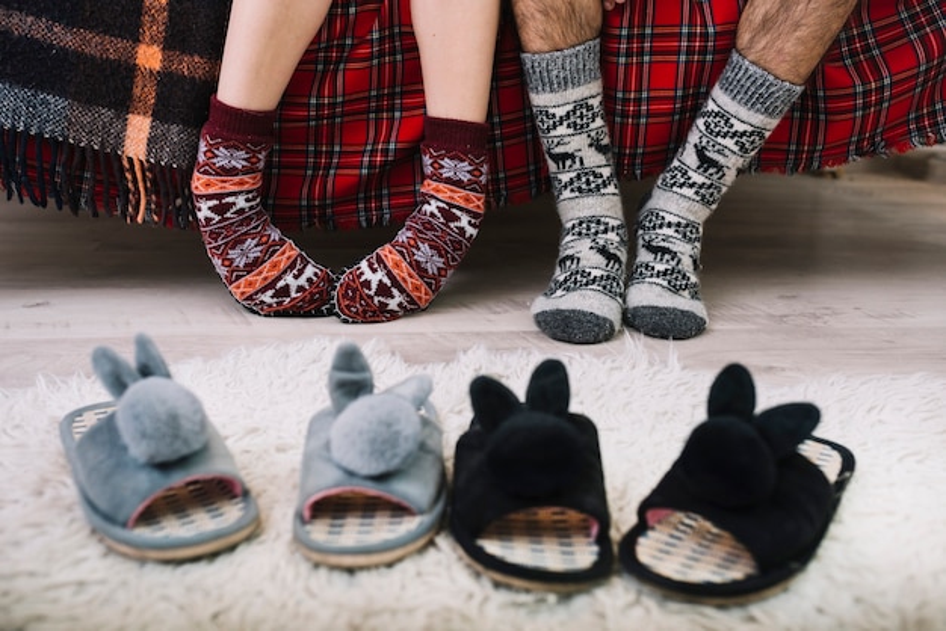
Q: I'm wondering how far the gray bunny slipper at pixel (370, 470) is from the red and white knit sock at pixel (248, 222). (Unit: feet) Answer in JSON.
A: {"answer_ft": 1.7}
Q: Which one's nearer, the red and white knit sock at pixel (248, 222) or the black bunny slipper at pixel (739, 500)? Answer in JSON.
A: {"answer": "black bunny slipper"}
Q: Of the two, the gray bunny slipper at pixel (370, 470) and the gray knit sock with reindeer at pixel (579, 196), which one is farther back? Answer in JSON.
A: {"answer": "gray knit sock with reindeer"}
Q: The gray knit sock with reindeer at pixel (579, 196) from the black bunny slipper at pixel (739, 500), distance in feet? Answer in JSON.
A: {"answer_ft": 2.0}
